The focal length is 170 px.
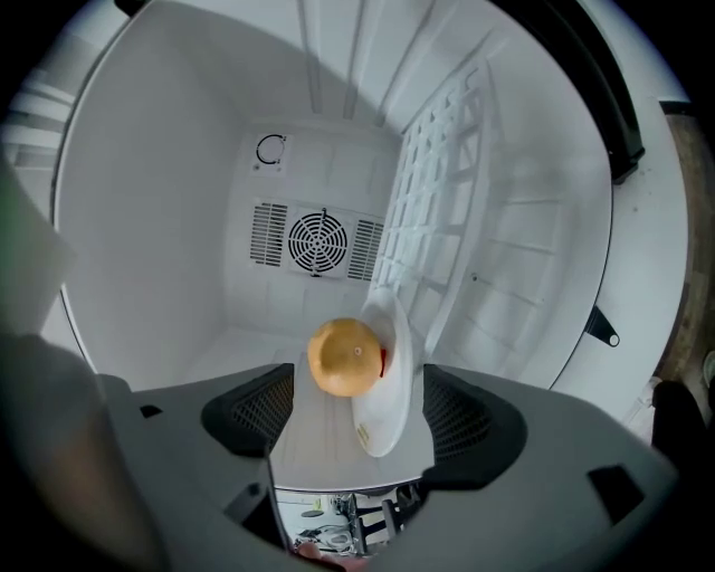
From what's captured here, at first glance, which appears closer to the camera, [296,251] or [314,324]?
[296,251]

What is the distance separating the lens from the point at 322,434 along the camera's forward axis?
13.5 centimetres

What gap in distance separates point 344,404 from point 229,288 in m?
0.231

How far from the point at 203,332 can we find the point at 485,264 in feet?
1.363

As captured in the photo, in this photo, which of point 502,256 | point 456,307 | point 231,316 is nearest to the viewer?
point 502,256

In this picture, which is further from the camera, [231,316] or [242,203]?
[231,316]

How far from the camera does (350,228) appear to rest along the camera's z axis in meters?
0.226

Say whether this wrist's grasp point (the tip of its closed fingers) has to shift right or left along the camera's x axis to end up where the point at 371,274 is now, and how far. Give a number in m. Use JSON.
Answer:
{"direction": "right", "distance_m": 0.029}

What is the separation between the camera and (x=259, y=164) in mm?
183

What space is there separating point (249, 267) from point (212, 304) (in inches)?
3.00

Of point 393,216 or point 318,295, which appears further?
point 318,295

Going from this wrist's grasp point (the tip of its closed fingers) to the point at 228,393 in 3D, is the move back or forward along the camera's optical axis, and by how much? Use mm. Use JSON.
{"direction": "back", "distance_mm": 57}

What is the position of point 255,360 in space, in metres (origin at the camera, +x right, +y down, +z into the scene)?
(-0.141, 0.107, 0.201)

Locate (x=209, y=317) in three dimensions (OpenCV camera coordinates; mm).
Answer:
(-206, 49, 190)

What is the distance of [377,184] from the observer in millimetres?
214

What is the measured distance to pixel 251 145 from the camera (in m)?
0.171

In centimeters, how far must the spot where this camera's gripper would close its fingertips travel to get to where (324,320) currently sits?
16.1

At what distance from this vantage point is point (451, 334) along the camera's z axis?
0.265 meters

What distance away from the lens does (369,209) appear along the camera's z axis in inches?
8.81

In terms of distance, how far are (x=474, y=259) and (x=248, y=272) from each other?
13.86 inches

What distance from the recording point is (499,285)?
191 mm

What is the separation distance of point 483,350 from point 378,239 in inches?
8.72

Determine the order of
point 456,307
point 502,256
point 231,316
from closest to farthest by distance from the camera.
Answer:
point 502,256
point 231,316
point 456,307

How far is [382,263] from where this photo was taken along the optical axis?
0.681ft

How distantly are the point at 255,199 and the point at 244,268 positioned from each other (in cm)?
10.0

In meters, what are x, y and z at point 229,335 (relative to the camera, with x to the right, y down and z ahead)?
(-0.200, 0.083, 0.223)

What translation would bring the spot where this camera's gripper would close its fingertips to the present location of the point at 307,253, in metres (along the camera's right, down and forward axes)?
(-0.059, -0.094, 0.115)
